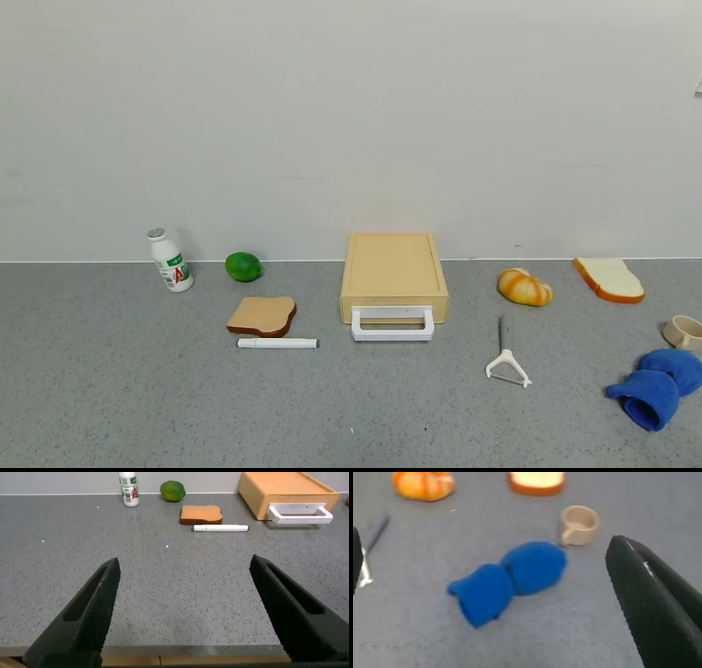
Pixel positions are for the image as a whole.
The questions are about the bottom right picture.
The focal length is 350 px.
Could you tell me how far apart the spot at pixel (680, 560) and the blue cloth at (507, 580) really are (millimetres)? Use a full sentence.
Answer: The real-world distance between the spot at pixel (680, 560) and the blue cloth at (507, 580) is approximately 286 millimetres.
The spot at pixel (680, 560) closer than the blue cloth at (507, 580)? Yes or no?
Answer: no
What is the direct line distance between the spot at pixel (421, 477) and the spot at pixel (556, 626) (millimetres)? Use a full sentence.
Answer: The distance of the spot at pixel (421, 477) from the spot at pixel (556, 626) is about 323 millimetres.
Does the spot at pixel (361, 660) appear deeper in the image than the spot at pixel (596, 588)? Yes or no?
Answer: no
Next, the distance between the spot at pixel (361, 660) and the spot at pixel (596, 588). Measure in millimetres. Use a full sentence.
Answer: From the spot at pixel (361, 660) to the spot at pixel (596, 588) it is 332 millimetres.
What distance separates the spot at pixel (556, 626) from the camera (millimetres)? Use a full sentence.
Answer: Looking through the camera, the spot at pixel (556, 626) is about 472 millimetres away.
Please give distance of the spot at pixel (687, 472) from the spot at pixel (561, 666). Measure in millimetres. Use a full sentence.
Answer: In the real scene, the spot at pixel (687, 472) and the spot at pixel (561, 666) are separated by 489 millimetres, point to point.
